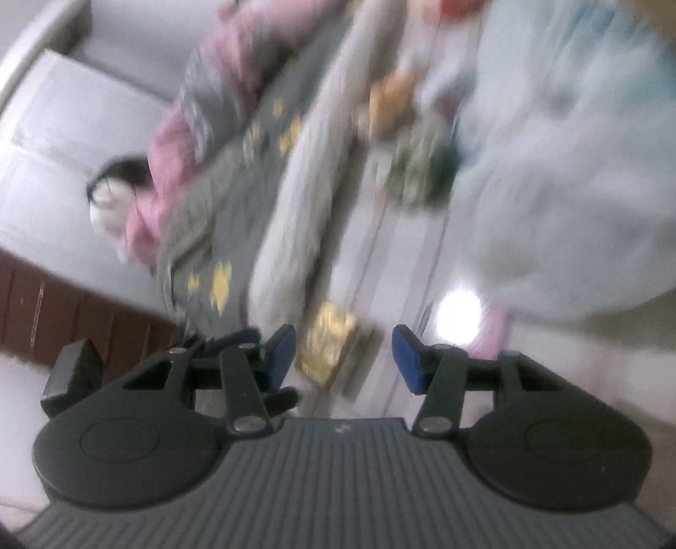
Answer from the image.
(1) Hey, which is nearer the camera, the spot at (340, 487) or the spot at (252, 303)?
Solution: spot at (340, 487)
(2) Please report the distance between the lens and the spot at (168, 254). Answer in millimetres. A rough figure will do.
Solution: 755
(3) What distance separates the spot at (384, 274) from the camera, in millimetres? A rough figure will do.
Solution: 285
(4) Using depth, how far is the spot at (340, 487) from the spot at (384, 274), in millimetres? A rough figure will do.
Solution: 248
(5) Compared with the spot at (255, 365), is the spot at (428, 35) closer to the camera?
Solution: No.
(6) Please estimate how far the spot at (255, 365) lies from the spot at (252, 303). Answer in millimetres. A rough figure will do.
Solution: 253
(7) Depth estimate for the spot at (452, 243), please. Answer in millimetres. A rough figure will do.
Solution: 243
